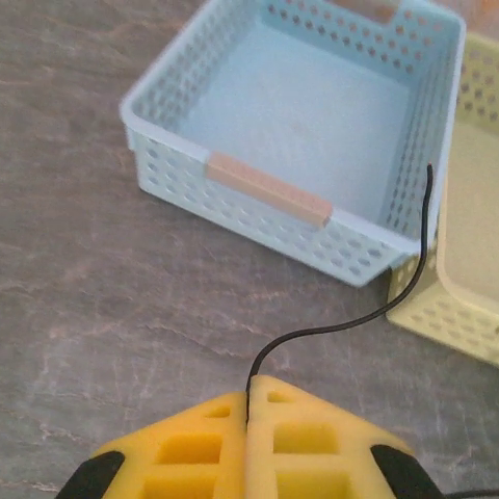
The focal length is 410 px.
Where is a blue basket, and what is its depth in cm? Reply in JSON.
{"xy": [291, 120], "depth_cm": 39.1}
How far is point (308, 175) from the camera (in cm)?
36.2
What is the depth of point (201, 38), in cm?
32.2
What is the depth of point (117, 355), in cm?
26.1
